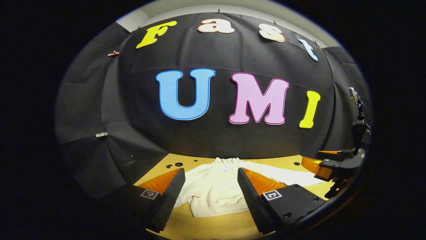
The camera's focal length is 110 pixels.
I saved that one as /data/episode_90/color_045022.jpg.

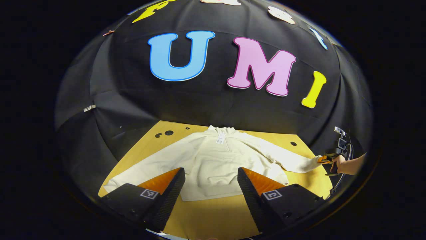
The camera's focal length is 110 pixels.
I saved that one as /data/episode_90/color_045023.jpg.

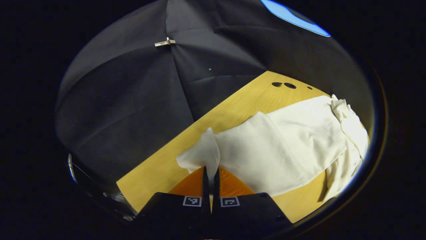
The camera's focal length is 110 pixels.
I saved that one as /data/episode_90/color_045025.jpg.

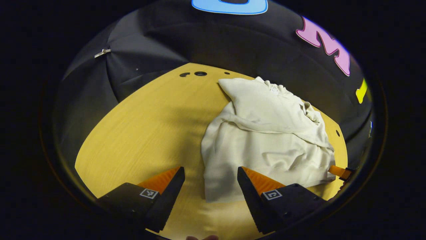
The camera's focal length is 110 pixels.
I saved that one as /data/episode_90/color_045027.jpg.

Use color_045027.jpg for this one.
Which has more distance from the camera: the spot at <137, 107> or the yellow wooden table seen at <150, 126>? the spot at <137, 107>
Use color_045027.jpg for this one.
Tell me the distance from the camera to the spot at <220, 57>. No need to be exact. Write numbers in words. forty-two centimetres
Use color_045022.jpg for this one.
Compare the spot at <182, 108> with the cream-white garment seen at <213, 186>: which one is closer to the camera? the cream-white garment seen at <213, 186>
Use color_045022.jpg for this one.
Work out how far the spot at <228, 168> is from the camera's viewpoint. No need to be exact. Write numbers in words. sixty-three centimetres
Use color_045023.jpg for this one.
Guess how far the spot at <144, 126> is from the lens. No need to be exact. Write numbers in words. sixty-seven centimetres
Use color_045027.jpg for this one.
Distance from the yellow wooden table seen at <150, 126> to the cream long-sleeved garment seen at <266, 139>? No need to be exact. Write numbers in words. twenty-six centimetres
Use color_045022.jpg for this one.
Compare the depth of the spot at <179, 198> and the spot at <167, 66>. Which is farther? the spot at <167, 66>
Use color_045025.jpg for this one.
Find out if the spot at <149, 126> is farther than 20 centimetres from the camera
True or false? true
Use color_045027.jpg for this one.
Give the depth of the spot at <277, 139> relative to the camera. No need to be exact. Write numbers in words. twenty-one centimetres
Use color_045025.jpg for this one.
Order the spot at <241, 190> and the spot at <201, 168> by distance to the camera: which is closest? the spot at <241, 190>
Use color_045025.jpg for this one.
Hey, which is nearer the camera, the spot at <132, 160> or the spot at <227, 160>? the spot at <227, 160>
